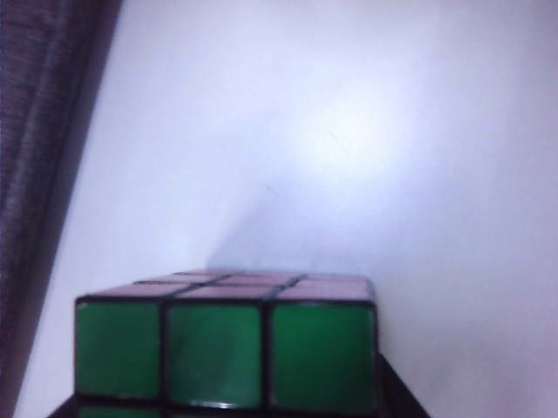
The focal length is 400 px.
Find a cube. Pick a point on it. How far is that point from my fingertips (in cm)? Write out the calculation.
Where the fingertips would meet: at (246, 361), depth: about 9.6 cm
Cube: at (214, 333), depth: about 7.3 cm
Forward = object depth - fingertip depth = 7.3 - 9.6 = -2.3 cm
Right of the fingertips: about -0.4 cm
Down from the fingertips: about -1.4 cm
Distance = sqrt(forward^2 + right^2 + down^2) = sqrt((-2.3)^2 + (-0.4)^2 + (-1.4)^2) = 2.7 cm
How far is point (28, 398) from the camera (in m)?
0.146
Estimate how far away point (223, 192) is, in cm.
13.6
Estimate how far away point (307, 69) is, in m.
0.133
